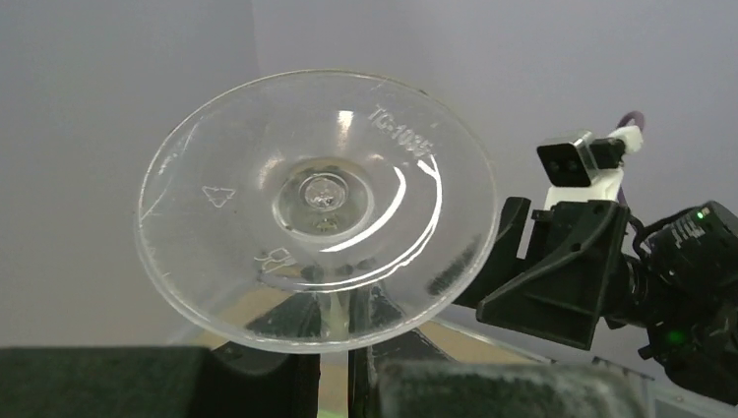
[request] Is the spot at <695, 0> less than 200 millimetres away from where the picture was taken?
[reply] no
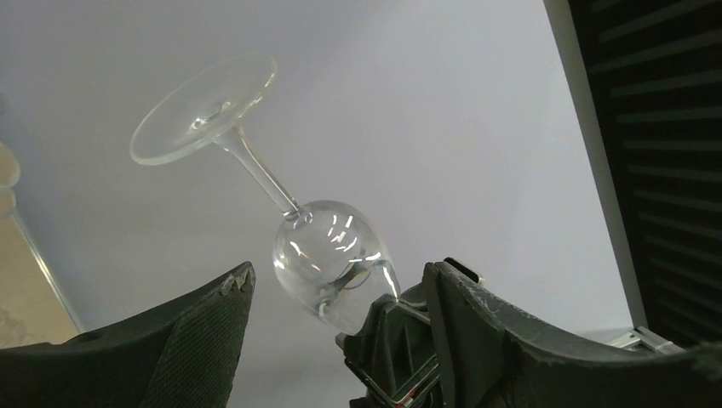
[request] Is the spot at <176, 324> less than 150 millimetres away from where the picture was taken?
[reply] yes
